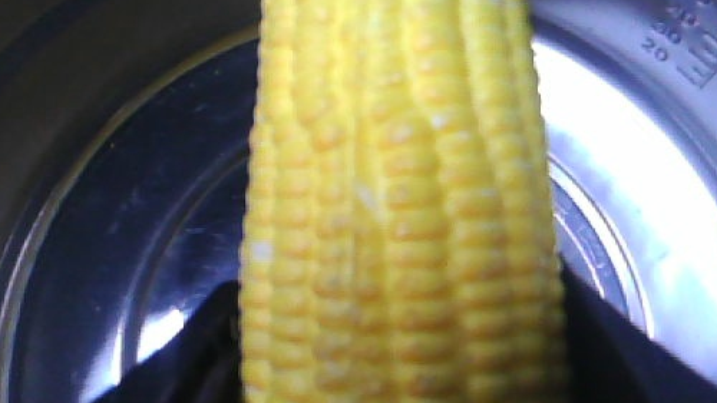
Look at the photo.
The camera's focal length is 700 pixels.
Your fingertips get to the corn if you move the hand 0 cm left, 3 cm up and 2 cm back.
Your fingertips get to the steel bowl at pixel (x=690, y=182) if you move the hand 7 cm right, 0 cm up and 6 cm forward.
